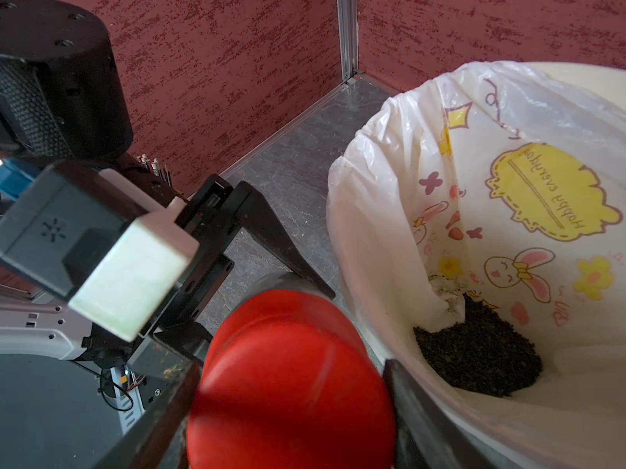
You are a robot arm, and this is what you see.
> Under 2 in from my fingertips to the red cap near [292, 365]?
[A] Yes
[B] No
[A]
